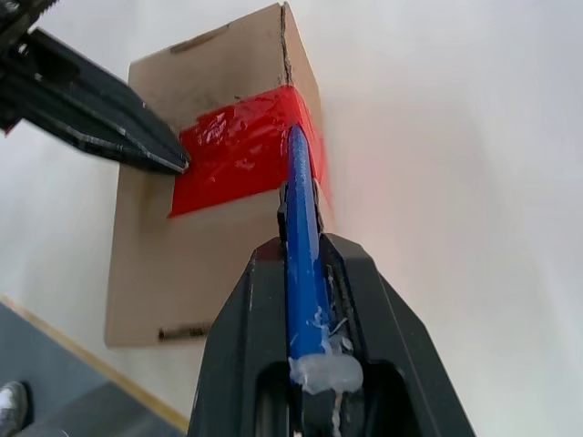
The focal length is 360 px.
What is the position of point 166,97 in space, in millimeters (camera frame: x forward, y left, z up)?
(162, 54, 55)

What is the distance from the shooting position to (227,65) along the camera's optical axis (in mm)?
156

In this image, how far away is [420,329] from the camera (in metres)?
0.064

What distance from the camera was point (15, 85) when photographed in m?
0.128

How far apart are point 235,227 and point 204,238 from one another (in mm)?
13

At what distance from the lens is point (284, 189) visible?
0.312 feet

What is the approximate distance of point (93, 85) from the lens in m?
0.138

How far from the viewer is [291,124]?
0.444 feet

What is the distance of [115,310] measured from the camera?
0.135m

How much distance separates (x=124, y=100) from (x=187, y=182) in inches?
1.62

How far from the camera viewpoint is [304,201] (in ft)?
0.278

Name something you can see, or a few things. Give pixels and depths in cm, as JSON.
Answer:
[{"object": "blue cutter", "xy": [302, 247], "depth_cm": 7.3}]

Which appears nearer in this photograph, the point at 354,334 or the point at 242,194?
the point at 354,334

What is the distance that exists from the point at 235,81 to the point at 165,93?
35mm

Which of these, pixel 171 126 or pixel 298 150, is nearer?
pixel 298 150

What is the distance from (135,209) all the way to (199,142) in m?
0.038

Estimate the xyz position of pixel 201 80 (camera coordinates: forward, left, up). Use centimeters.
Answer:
(15.8, 3.7, 6.1)

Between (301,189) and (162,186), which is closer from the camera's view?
(301,189)
